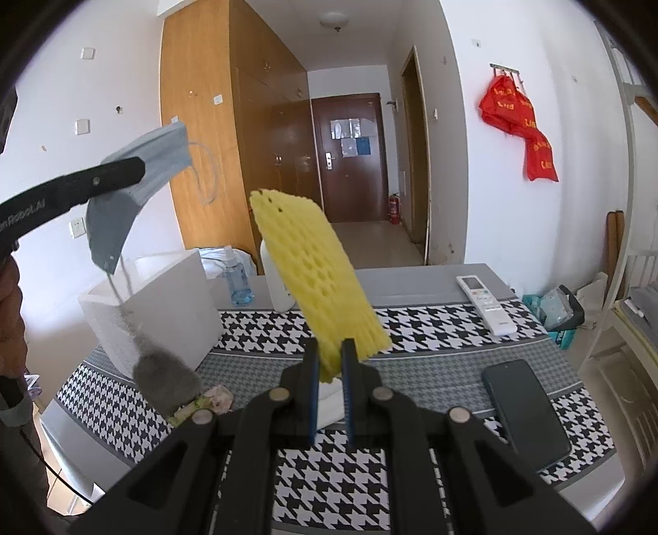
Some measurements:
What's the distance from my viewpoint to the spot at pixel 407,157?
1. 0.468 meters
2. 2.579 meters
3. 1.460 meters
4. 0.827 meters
2. 2.579 meters

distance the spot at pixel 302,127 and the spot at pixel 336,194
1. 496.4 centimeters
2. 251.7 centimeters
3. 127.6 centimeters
3. 127.6 centimeters

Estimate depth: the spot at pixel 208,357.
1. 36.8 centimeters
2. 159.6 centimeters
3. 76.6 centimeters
1. 36.8 centimeters

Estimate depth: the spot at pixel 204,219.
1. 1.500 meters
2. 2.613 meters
1. 1.500 meters

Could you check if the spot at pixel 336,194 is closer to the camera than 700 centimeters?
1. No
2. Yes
2. Yes

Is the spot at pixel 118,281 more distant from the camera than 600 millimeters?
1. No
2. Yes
1. No

